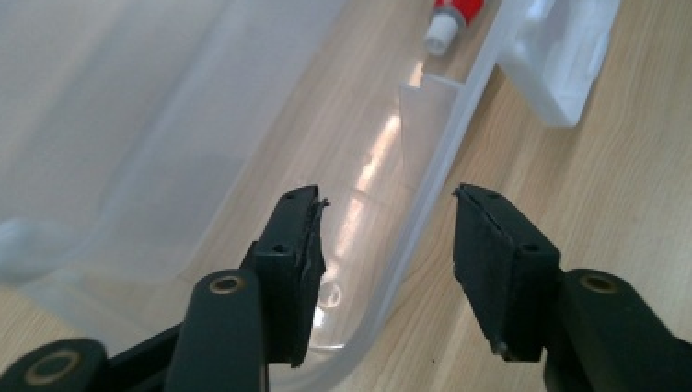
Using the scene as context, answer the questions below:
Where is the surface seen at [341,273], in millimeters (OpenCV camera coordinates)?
(-2, 38, 199)

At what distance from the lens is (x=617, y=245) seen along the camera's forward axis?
18.3 centimetres

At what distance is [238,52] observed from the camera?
24.7 cm

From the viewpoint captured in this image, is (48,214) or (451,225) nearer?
(451,225)

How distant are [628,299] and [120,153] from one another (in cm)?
25.2

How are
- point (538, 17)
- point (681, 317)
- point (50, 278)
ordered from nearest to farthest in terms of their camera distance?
1. point (538, 17)
2. point (681, 317)
3. point (50, 278)

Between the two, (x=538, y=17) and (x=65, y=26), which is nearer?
(x=538, y=17)

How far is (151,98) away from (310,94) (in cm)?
10.0

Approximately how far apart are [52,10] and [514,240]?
332mm

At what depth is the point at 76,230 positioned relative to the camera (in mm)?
224

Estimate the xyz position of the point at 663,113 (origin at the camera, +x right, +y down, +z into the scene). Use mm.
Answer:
(159, -42, 198)

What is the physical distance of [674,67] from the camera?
0.204 meters

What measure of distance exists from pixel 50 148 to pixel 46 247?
0.063 m

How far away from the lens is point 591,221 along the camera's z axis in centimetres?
18.8

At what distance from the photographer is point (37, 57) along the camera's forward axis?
0.262 meters

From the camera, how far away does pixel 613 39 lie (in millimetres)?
214

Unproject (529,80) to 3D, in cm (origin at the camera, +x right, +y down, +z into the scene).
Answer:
(6.3, -4.0, 13.7)

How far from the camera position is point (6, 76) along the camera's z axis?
0.258 m

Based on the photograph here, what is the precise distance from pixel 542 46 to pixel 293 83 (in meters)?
0.140

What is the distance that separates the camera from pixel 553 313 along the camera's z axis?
72 millimetres

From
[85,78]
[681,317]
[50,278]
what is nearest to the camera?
[681,317]

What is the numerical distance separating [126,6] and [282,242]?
27.1 centimetres

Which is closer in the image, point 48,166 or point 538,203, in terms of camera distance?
point 538,203
